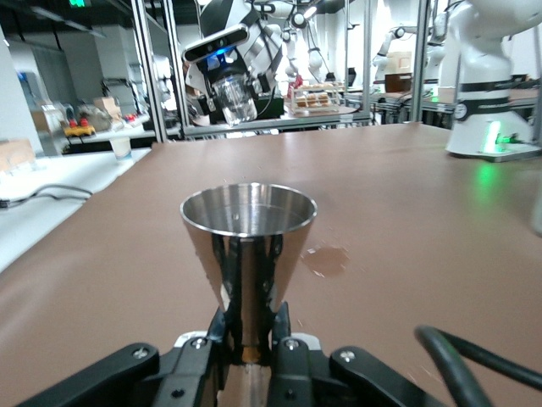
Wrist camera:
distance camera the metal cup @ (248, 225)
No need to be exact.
around 12 centimetres
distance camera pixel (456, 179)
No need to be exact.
around 72 centimetres
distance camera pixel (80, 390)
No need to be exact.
around 9 centimetres
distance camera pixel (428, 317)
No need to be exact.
around 32 centimetres
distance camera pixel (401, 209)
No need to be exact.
around 58 centimetres
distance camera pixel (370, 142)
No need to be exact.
around 118 centimetres
